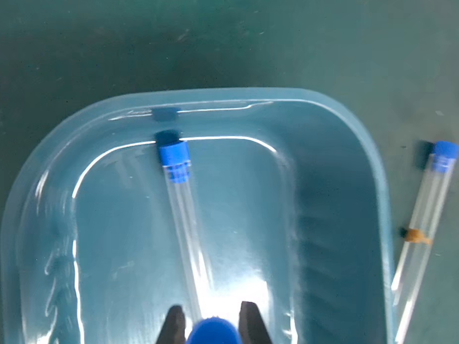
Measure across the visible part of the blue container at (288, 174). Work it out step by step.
Actual span ≈ 16.4 cm
Edge pixels: (1, 276), (391, 266)
Span in pixels = √((391 − 1)² + (276 − 266)²) = 390 px
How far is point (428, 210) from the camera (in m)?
0.248
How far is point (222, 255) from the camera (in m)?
0.198
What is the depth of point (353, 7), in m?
0.234
